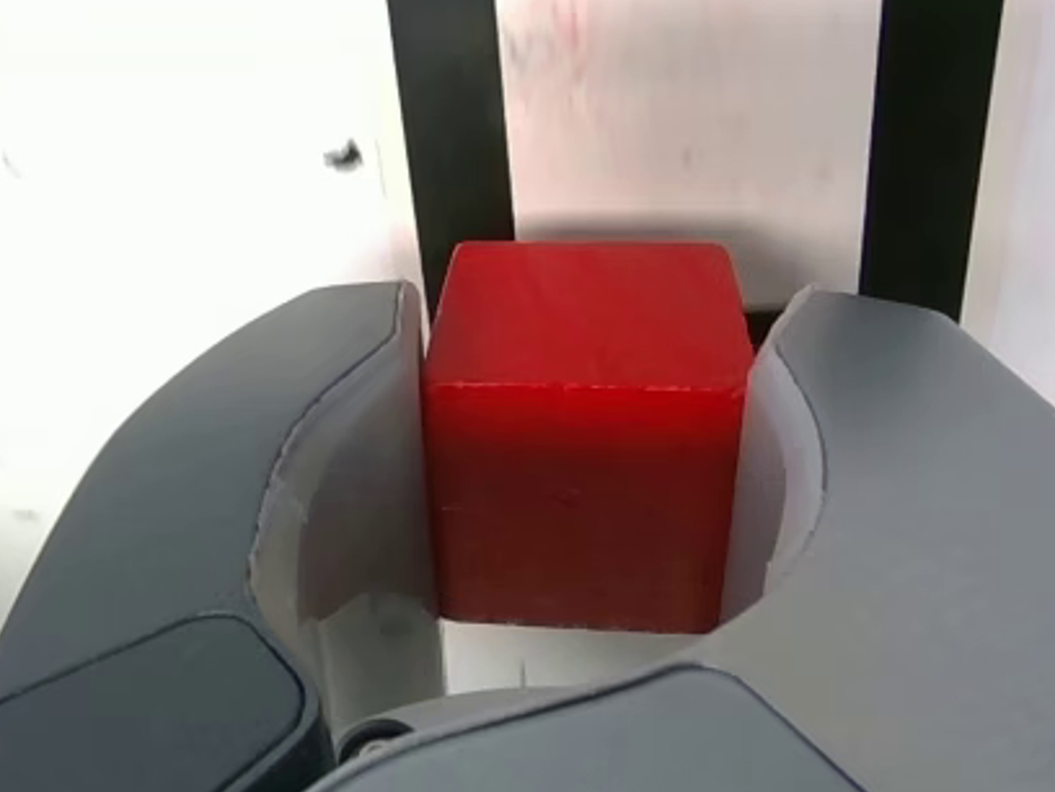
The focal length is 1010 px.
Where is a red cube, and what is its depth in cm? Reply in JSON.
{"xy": [588, 430], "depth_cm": 11.7}
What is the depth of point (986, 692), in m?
0.061
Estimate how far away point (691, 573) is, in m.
0.124
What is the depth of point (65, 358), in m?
0.212
